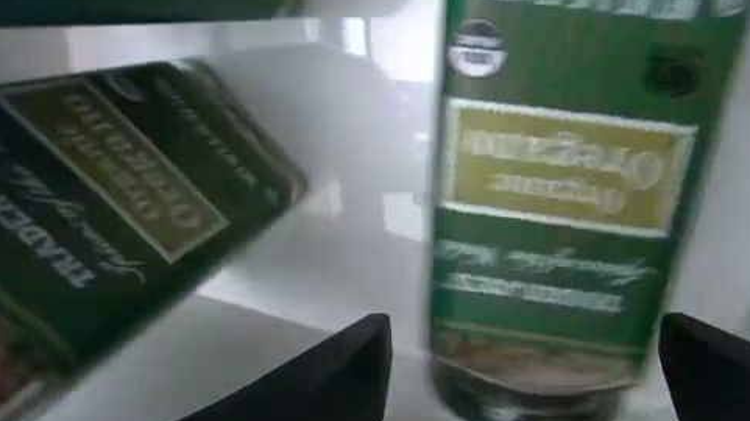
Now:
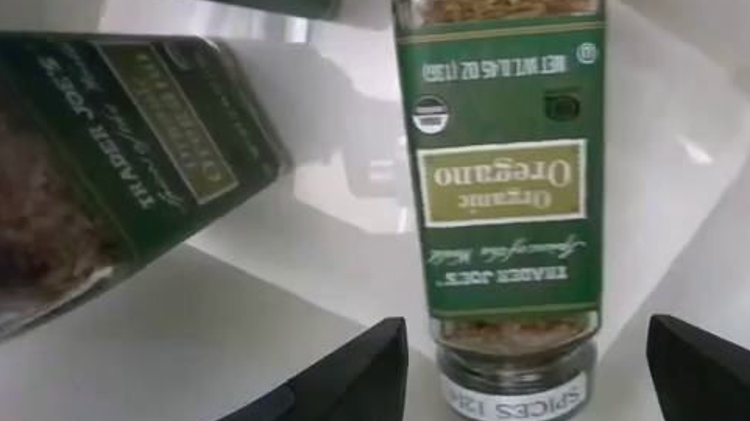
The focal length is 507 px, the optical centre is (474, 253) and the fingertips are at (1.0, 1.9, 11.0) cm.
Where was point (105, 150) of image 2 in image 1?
[10, 225]
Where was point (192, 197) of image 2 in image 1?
[158, 255]
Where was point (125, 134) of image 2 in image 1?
[44, 198]
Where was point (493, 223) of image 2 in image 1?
[536, 220]
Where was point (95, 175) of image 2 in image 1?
out of view
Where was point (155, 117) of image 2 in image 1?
[93, 167]
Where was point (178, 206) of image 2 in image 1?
[134, 272]
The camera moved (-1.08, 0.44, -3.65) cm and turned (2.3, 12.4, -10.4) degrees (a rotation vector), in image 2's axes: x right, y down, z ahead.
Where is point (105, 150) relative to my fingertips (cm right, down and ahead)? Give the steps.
Match in image 1: (10, 225)
Lens distortion: small
With the camera's turn undone = (10, 225) rotated by (-2.3, -12.4, 10.4) degrees = (-226, 123)
Disparity in x = -226 − 105 = -331 px
Pixels from centre = -226 − 474 = -700 px
Depth = (focal length × move right − pixels from centre × move ahead) ÷ disparity = (507 × (-1.08) − (-700) × (-3.65)) ÷ (-331) = (-547.56 − 2555) ÷ (-331) = -3102.56 ÷ (-331) = 9.4 cm
Right of the camera ≈ -7.0 cm
Down from the camera ≈ -1.9 cm
Offset = (right, down, depth) − fingertips = (-7.0, -1.9, 9.4) − (1.0, 1.9, 11.0) = (-8.0, -3.8, -1.6) cm
Would closing now pinch that exact spot? no
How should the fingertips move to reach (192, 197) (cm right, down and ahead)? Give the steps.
Match in image 1: (158, 255)
Lens distortion: small
With the camera's turn undone = (158, 255) rotated by (-2.3, -12.4, 10.4) degrees = (-16, 199)
Disparity in x = -16 − 192 = -208 px
Pixels from centre = -16 − 474 = -490 px
Depth = (focal length × move right − pixels from centre × move ahead) ÷ disparity = (507 × (-1.08) − (-490) × (-3.65)) ÷ (-208) = (-547.56 − 1788.5) ÷ (-208) = -2336.06 ÷ (-208) = 11.2 cm
Right of the camera = (x − centre x) × depth ÷ focal length = (192 − 474) × 11.2 ÷ 507 = -6.2 cm
Down from the camera = (y − centre y) × depth ÷ focal length = (197 − 253) × 11.2 ÷ 507 = -1.2 cm
Offset = (right, down, depth) − fingertips = (-6.2, -1.2, 11.2) − (1.0, 1.9, 11.0) = (-7.2, -3.1, 0.2) cm
Would closing now pinch that exact spot? no
